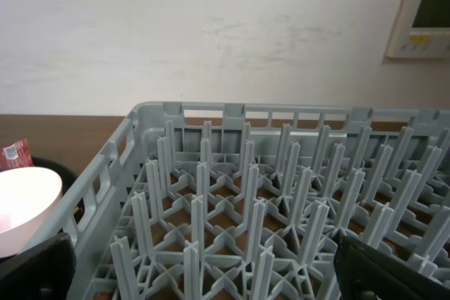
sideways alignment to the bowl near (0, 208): 255 millimetres to the left
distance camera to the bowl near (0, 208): 339 millimetres
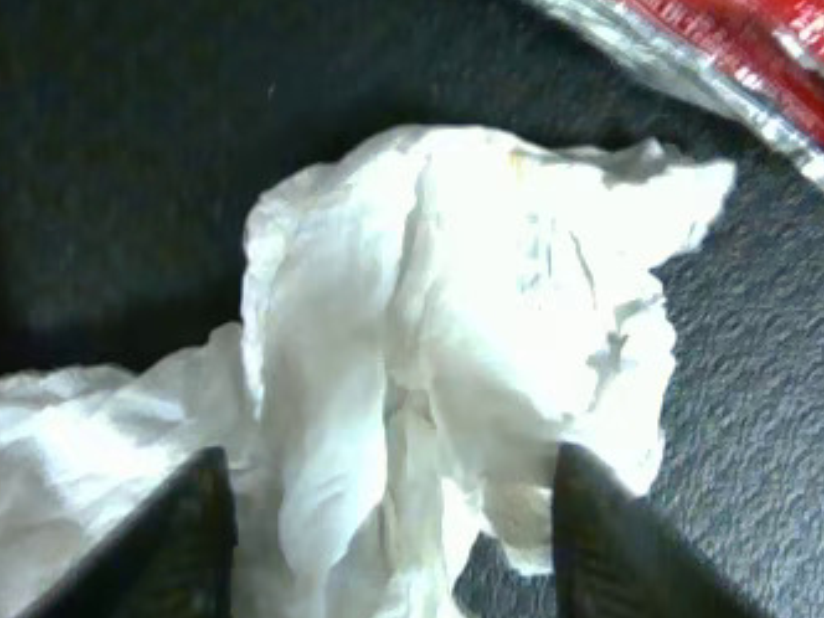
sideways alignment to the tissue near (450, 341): 7 millimetres to the right
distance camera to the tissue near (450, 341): 95 millimetres
